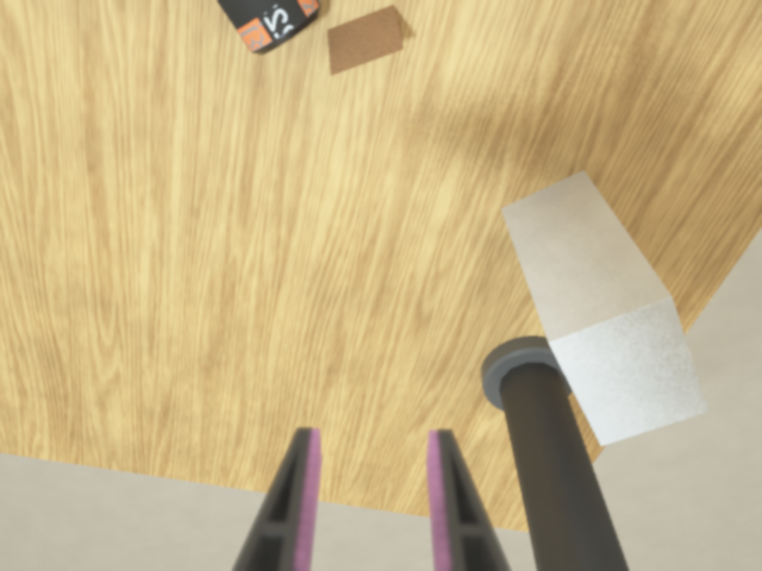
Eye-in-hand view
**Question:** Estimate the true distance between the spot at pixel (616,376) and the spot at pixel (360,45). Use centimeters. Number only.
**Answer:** 25.6

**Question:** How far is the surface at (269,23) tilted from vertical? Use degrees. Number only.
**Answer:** 89

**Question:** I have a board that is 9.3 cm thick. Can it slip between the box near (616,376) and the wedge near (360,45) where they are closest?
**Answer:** yep

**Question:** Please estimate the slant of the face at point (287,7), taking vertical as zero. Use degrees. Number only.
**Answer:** 61

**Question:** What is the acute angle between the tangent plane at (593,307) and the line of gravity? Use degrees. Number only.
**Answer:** 0

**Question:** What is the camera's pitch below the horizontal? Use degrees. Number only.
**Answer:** 55

